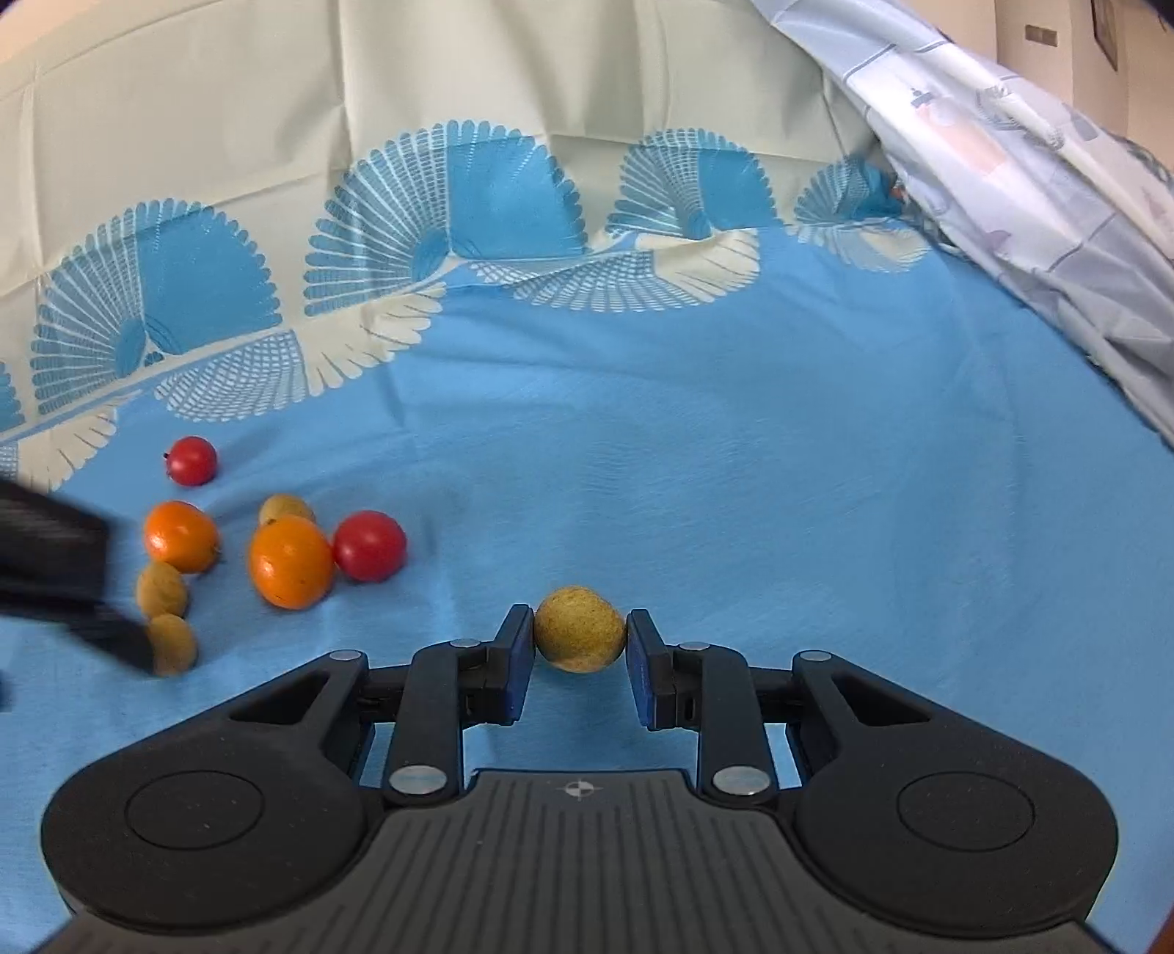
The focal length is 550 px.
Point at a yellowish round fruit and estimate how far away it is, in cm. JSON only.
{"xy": [582, 628], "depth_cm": 13.2}
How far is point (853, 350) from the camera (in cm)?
33.2
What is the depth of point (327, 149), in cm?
37.0
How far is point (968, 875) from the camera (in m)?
0.034
